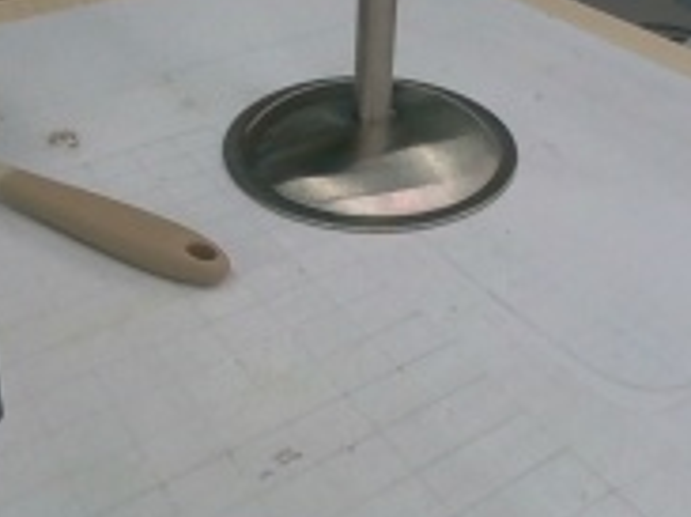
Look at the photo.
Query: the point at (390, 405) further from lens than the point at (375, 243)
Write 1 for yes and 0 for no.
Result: 0
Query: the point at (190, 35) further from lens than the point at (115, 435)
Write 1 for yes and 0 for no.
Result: 1
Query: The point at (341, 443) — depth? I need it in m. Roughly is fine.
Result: Roughly 0.27 m from the viewpoint.
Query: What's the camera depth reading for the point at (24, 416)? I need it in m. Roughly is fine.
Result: About 0.27 m.
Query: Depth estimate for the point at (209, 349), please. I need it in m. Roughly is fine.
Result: 0.30 m from the camera.
